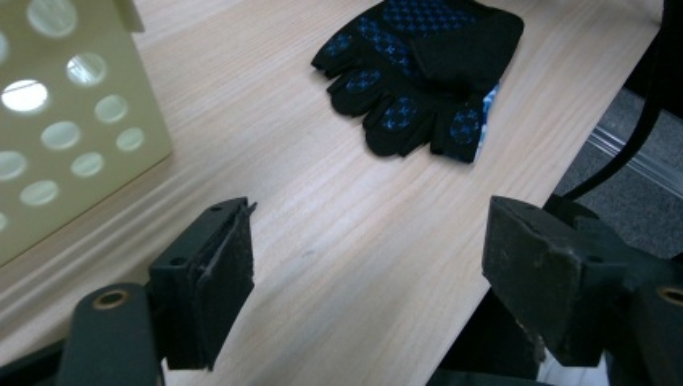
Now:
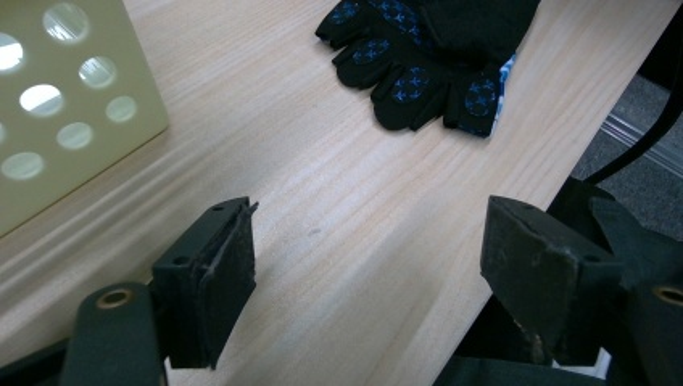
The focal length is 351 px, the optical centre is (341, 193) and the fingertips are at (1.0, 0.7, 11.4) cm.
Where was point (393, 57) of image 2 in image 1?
[384, 87]
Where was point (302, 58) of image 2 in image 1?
[298, 87]
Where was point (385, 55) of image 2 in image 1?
[376, 85]
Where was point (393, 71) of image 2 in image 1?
[384, 100]
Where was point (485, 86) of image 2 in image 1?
[469, 115]
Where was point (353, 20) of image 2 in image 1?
[347, 52]
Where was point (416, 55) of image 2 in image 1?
[405, 85]
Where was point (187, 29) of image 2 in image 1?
[191, 59]
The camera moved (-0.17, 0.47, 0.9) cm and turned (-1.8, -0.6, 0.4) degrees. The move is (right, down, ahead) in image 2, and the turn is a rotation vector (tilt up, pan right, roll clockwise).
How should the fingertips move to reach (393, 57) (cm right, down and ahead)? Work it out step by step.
Match in image 1: (384, 87)
Lens distortion: small
Corrected for the turn = (384, 87) rotated by (1.8, 0.6, -0.4) degrees = (387, 74)
Shift in y = 74 − 57 = 17 px
Pixels from centre = 74 − 193 = -119 px
Depth = (focal length × move down − pixels from centre × move ahead) / shift = (351 × 0.47 − (-119) × 0.9) / 17 = (164.97 − (-107.1)) / 17 = 272.07 / 17 = 16.0 cm
Right of the camera = (x − centre x) × depth / focal length = (393 − 341) × 16.0 / 351 = 2.4 cm
Down from the camera = (y − centre y) × depth / focal length = (57 − 193) × 16.0 / 351 = -6.2 cm
Offset = (right, down, depth) − fingertips = (2.4, -6.2, 16.0) − (1.0, 0.7, 11.4) = (1.4, -6.9, 4.6) cm
Would the fingertips close on that exact spot? no
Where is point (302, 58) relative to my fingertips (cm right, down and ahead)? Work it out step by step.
Match in image 1: (298, 87)
Lens distortion: small
Corrected for the turn = (298, 87) rotated by (1.8, 0.6, -0.4) degrees = (301, 75)
Shift in y = 75 − 58 = 17 px
Pixels from centre = 75 − 193 = -118 px
Depth = (focal length × move down − pixels from centre × move ahead) / shift = (351 × 0.47 − (-118) × 0.9) / 17 = (164.97 − (-106.2)) / 17 = 271.17 / 17 = 16.0 cm
Right of the camera = (x − centre x) × depth / focal length = (302 − 341) × 16.0 / 351 = -1.8 cm
Down from the camera = (y − centre y) × depth / focal length = (58 − 193) × 16.0 / 351 = -6.2 cm
Offset = (right, down, depth) − fingertips = (-1.8, -6.2, 16.0) − (1.0, 0.7, 11.4) = (-2.8, -6.9, 4.6) cm
Would the fingertips close on that exact spot? no
